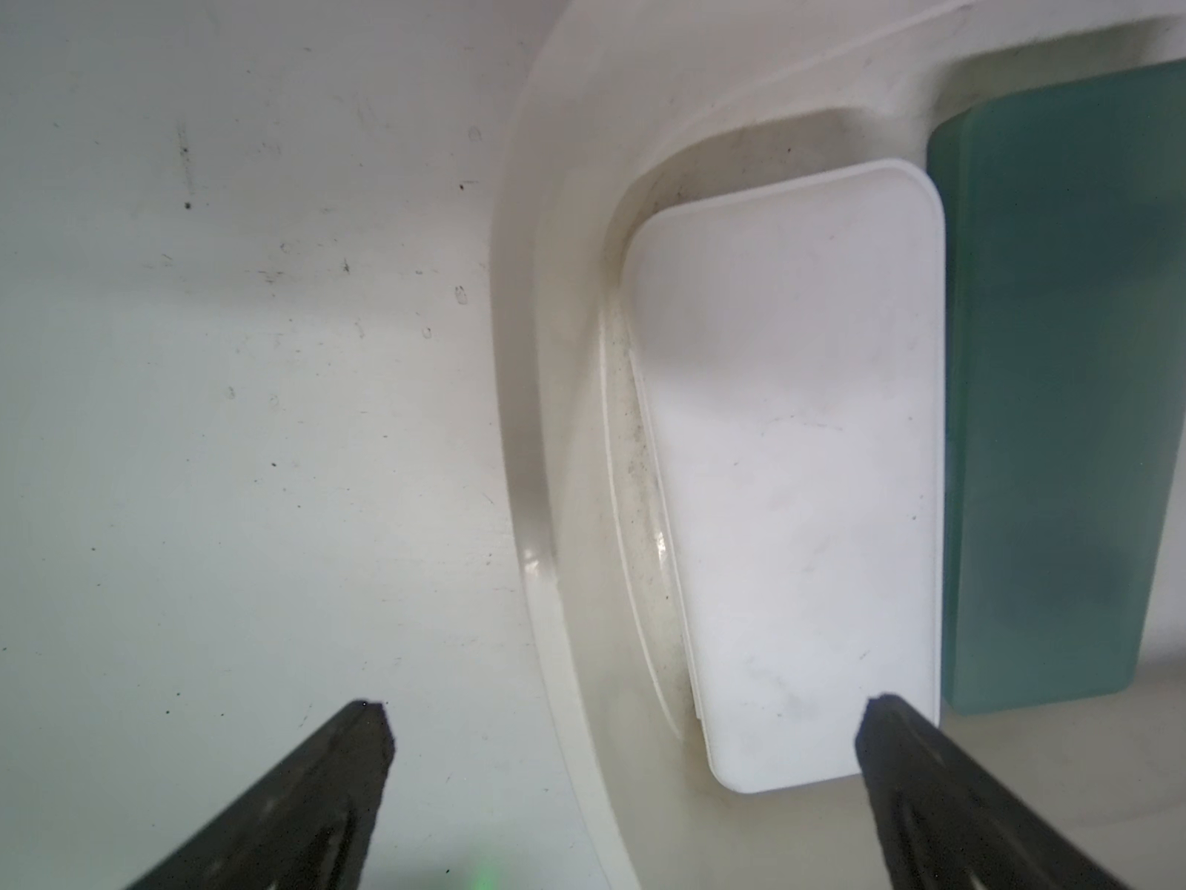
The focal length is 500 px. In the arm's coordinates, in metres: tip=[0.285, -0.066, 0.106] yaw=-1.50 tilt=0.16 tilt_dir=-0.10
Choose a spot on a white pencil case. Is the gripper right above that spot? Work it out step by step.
White pencil case: at (786, 461)
Where the gripper would land: (623, 502)
Error right in the image ≈ 0.051 m
Error up in the image ≈ 0.023 m
Image right, in the arm's axes = (cos(yaw), sin(yaw)) = (cos(-1.50), sin(-1.50)) = (0.071, -0.997)
Image up, in the arm's axes = (-sin(yaw), cos(yaw)) = (0.997, 0.071)
Move = error right × image right + error up × image up = 0.051 × (0.071, -0.997) + 0.023 × (0.997, 0.071) = (0.027, -0.049) m
New position = tip + move = (0.285, -0.066) + (0.027, -0.049) = (0.312, -0.115) m
Distance to move = √(0.027² + (-0.049)²) = 0.056 m
Lined up (within 0.02 m)? 0.056 ≥ 0.02, so no
